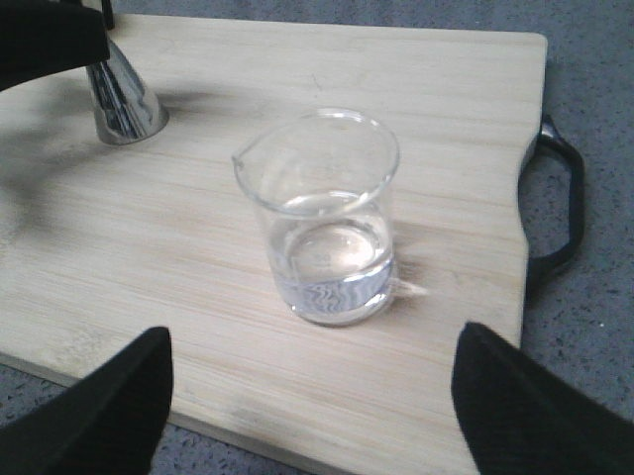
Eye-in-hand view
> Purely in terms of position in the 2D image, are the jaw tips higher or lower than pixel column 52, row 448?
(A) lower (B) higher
B
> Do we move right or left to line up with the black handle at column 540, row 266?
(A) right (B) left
A
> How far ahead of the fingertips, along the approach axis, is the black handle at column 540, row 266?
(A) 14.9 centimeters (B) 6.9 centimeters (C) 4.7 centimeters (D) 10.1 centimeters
B
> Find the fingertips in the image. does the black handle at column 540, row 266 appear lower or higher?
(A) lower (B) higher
B
